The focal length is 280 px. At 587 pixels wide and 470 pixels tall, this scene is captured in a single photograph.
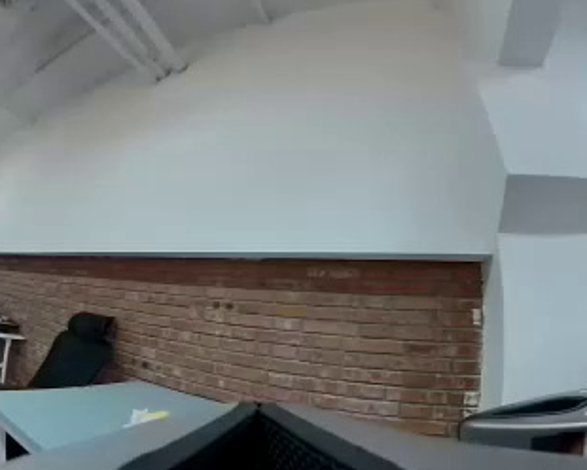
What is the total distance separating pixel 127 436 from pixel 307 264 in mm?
1189

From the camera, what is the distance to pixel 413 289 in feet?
3.601

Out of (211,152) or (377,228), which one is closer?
(377,228)

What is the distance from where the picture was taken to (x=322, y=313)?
1150 millimetres

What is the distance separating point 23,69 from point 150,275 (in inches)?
104.84

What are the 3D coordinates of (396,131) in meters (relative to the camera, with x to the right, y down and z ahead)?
(0.449, -0.447, 1.206)

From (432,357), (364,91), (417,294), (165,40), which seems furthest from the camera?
(165,40)

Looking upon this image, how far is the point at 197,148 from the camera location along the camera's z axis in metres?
1.480

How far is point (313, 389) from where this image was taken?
1.044 meters

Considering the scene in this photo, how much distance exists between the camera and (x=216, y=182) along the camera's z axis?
135.7 cm

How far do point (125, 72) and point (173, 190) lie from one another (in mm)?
1625

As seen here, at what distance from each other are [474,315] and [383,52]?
133.4 cm

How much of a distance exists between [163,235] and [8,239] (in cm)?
199.5

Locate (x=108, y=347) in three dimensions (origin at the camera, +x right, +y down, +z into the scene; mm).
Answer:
(-926, 565, 1188)

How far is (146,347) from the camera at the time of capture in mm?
1280

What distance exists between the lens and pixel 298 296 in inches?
47.21

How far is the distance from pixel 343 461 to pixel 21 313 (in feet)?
9.198

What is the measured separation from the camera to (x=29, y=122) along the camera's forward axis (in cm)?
254.0

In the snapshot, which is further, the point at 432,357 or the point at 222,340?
the point at 222,340

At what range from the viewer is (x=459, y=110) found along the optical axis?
1.165 metres

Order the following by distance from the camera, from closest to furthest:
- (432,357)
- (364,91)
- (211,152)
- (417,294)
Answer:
1. (432,357)
2. (417,294)
3. (364,91)
4. (211,152)

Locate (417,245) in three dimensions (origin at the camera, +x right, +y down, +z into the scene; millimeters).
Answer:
(451, 33, 1020)

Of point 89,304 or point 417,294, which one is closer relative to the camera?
point 417,294
